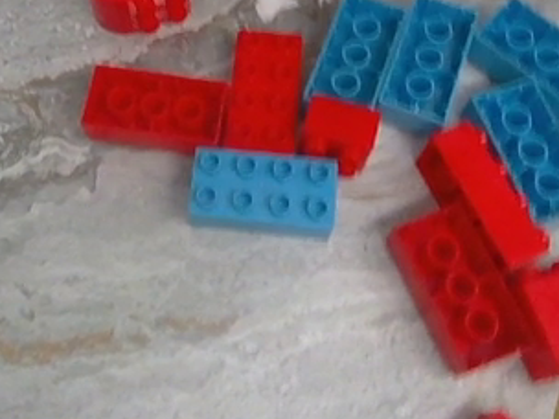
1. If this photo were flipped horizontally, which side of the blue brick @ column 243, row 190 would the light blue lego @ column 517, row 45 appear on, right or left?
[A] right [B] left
[B] left
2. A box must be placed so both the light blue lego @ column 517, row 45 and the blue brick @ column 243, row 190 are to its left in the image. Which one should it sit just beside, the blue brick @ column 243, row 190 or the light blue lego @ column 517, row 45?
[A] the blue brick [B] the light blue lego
[B] the light blue lego
